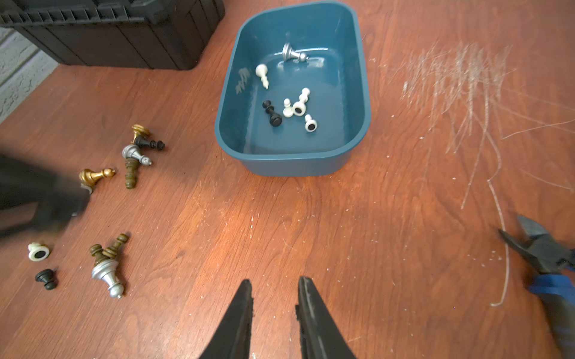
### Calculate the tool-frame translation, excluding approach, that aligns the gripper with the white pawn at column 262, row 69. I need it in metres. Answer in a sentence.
Relative to where the gripper currently aims, the white pawn at column 262, row 69 lies 0.03 metres left and 0.09 metres up.

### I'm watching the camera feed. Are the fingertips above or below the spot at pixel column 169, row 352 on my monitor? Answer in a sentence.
The fingertips appear above the spot at pixel column 169, row 352 in the photo.

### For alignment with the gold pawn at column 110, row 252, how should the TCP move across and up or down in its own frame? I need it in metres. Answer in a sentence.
To center the gold pawn at column 110, row 252 on the tool axis, the gripper moves 0.21 metres left and 0.10 metres down.

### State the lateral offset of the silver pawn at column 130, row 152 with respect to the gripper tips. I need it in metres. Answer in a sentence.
The lateral move that lines the hand up with the silver pawn at column 130, row 152 is 0.22 metres left.

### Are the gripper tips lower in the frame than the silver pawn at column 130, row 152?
Yes.

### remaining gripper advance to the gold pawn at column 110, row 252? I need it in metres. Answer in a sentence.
In the pointing direction, the distance still to close between the jaws and the gold pawn at column 110, row 252 is 0.12 metres.

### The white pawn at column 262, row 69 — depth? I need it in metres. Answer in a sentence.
The z-distance from the camera to the white pawn at column 262, row 69 is 0.33 metres.

